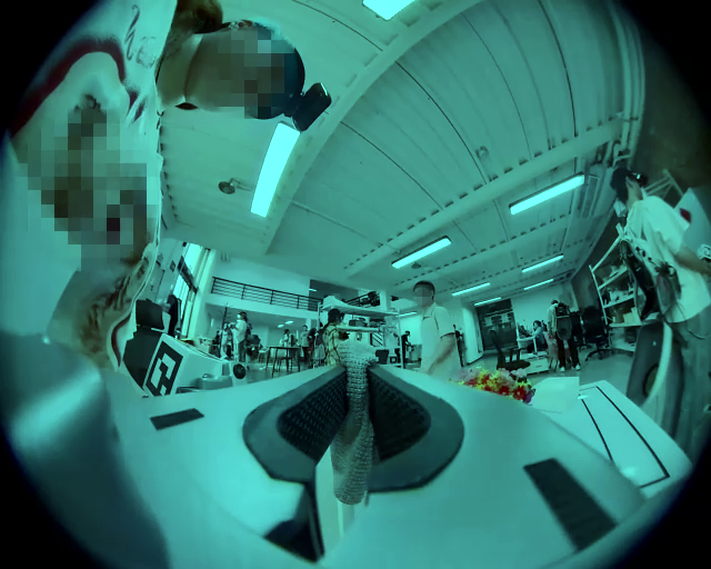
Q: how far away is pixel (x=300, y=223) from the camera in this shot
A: About 2.67 m.
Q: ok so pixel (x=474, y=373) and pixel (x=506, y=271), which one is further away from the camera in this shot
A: Pixel (x=506, y=271).
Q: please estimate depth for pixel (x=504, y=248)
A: About 3.06 m.
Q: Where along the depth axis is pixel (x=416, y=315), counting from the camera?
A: About 4.52 m.
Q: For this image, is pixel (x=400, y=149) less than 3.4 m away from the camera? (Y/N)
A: Y.
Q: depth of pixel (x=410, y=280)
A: About 4.84 m.
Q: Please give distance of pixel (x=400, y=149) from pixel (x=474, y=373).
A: About 2.09 m.
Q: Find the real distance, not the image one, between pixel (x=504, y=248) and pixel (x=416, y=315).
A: About 2.82 m.
